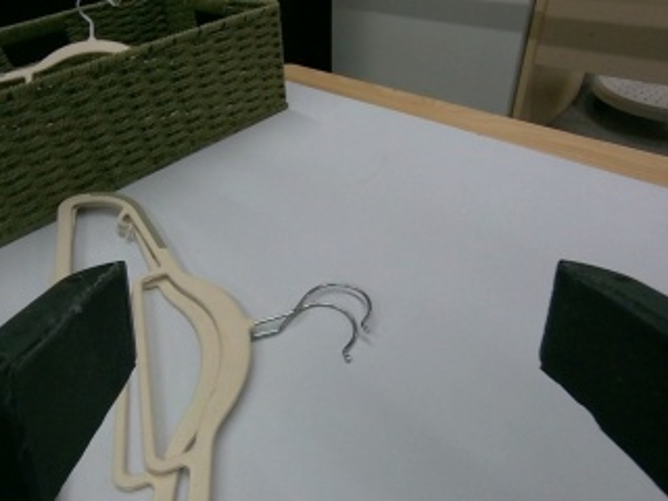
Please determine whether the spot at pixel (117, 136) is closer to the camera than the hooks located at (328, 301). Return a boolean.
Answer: False
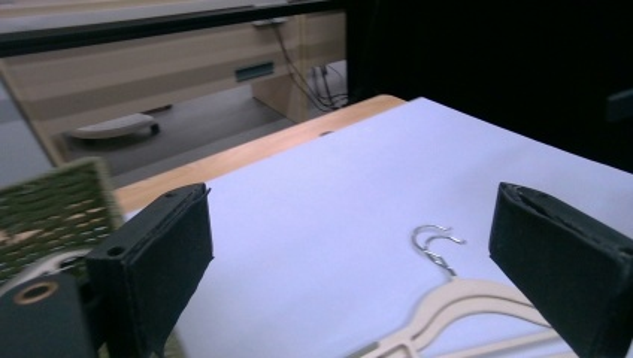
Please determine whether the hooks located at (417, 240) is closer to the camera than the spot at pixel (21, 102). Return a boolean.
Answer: True
